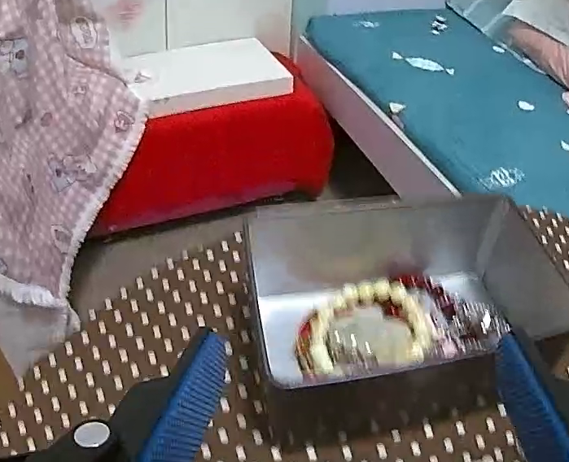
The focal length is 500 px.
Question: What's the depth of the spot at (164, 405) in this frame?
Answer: I'd estimate 88 millimetres.

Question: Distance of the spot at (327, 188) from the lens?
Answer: Its depth is about 1504 millimetres.

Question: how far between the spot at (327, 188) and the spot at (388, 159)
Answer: Just about 439 millimetres.

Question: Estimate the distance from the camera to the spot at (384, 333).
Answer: It's roughly 256 millimetres from the lens.

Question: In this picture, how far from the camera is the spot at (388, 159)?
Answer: About 1077 millimetres from the camera.

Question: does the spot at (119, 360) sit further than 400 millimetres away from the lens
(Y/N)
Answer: N

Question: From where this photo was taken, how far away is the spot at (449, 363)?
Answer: Somewhere near 181 millimetres.

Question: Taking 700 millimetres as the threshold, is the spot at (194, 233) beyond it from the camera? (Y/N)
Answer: Y

